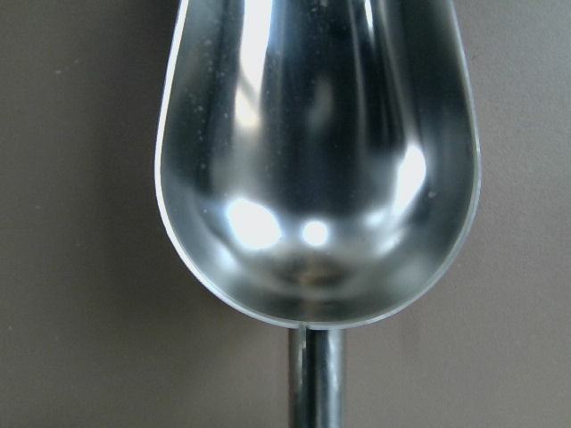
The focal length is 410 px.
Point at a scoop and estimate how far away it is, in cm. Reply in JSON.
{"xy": [318, 160], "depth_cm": 14.8}
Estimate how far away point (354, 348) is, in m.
0.177
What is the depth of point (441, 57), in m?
0.140
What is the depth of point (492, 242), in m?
0.171
